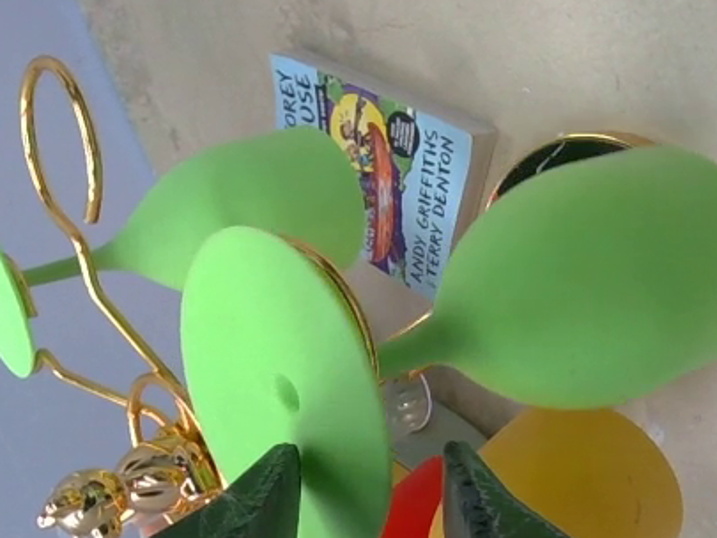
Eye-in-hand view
<question>Say which of the disc at (280, 372) and the book is closer to the gripper's fingertips. Reply in plain English.</question>
<answer>Should be the disc.</answer>
